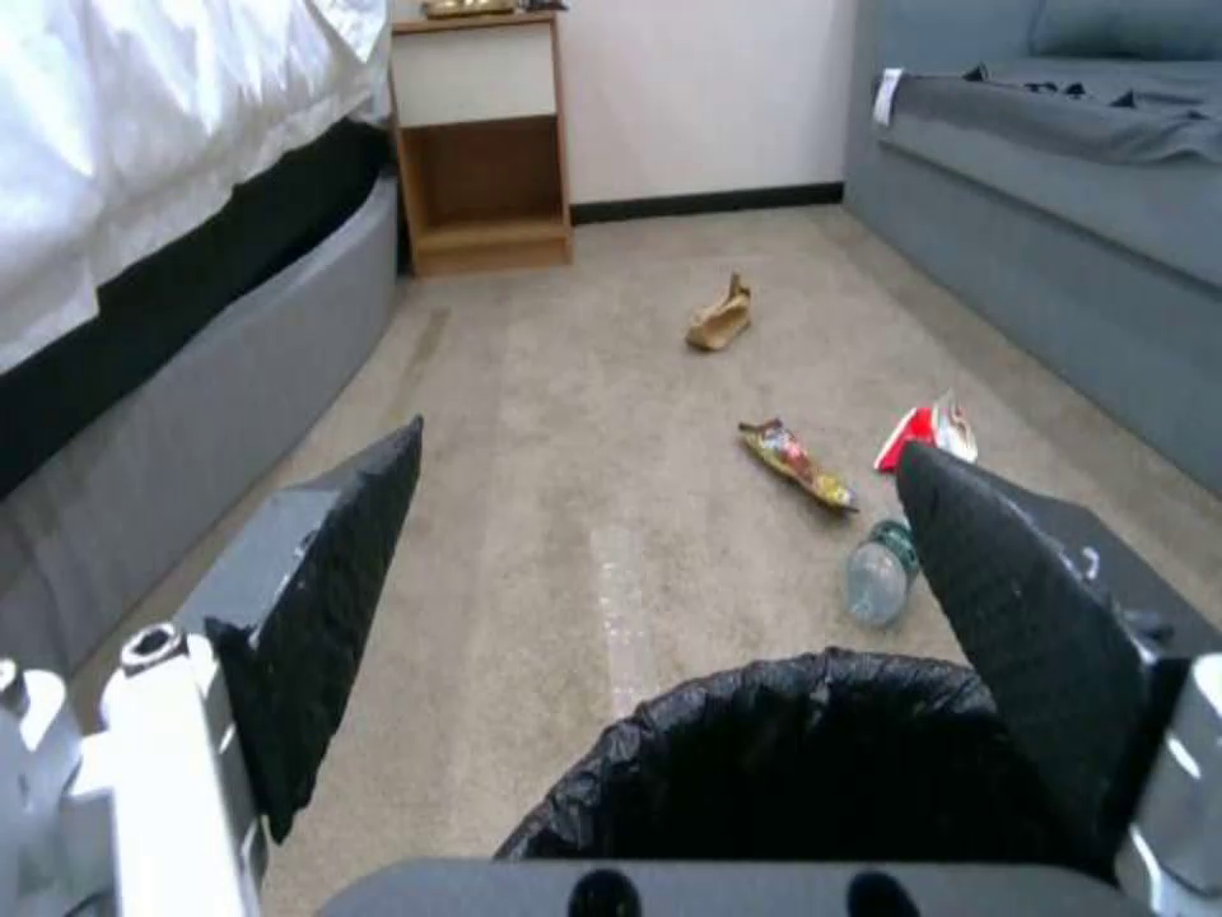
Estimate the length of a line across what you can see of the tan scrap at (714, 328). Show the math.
Real size ≈ 16.0 cm
Opposite edges: (696, 350), (749, 288)
Size in the image = √((749 - 696)² + (350 - 288)²) = 82 px
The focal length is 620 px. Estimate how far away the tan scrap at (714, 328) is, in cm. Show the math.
Distance = focal length · real size / size in the image = 620 · 16.0 / 82 = 121.0 cm
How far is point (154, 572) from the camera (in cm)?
72.5
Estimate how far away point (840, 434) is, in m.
0.92
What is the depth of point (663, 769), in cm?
21.9
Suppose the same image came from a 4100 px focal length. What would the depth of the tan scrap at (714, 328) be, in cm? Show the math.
Distance = focal length · real size / size in the image = 4100 · 16.0 / 82 = 800.0 cm
